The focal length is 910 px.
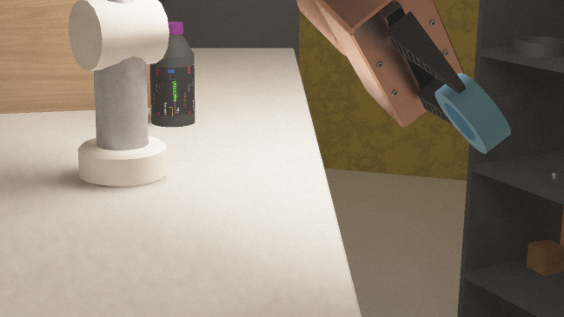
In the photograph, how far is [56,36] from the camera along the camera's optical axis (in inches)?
47.72

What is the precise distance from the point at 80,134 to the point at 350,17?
616mm

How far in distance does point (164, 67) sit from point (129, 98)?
24.8 cm

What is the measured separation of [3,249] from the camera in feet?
2.406

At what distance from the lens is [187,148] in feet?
3.466

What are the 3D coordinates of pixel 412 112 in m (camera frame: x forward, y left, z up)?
(0.656, -0.093, 0.033)

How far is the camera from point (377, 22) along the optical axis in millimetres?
579

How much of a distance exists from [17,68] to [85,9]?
38.3cm

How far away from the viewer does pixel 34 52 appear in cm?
121.1

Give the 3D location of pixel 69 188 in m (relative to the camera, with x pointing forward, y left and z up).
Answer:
(0.896, 0.212, -0.030)

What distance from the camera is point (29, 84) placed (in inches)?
48.04

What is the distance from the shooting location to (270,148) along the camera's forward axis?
1.057 metres

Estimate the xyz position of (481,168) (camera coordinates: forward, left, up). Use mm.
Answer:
(1738, -377, -18)

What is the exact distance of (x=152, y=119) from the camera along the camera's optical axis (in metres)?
1.169

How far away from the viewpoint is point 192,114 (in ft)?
3.839
